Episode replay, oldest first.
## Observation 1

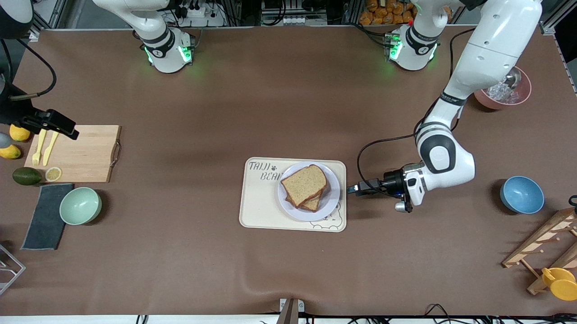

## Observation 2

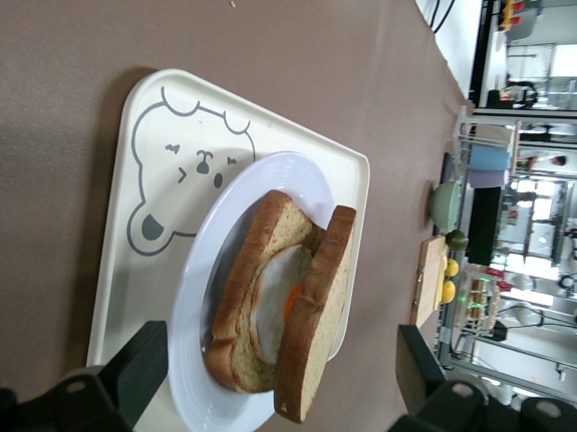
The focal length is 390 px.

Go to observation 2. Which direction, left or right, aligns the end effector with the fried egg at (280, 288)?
Left.
